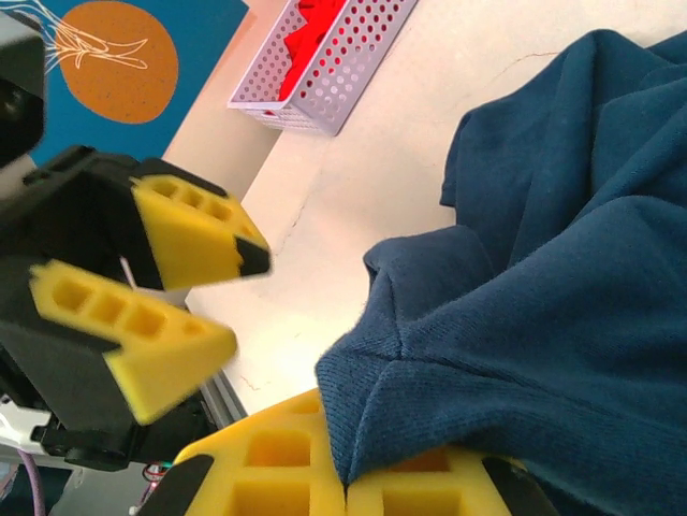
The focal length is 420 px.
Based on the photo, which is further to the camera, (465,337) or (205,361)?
(205,361)

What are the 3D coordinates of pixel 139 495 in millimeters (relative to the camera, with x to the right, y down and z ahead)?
(-252, 294, 519)

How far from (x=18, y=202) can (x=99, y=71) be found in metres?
0.55

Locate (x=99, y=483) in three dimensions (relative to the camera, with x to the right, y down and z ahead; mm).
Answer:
(-359, 334, 620)

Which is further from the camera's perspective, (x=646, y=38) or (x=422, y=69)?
(x=422, y=69)

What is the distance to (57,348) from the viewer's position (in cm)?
11.8

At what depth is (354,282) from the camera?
390mm

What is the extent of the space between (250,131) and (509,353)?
704mm

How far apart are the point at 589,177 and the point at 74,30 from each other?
2.139ft

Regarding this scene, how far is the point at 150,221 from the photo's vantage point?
179mm

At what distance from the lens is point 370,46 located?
1.720 ft

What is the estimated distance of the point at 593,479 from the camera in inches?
2.65

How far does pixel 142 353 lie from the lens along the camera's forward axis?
0.405ft

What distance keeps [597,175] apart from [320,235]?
11.50 inches

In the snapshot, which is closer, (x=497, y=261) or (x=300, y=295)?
(x=497, y=261)

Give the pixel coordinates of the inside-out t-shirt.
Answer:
[558,280]

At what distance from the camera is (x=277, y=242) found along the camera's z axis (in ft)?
1.76

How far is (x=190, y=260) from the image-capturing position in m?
0.19
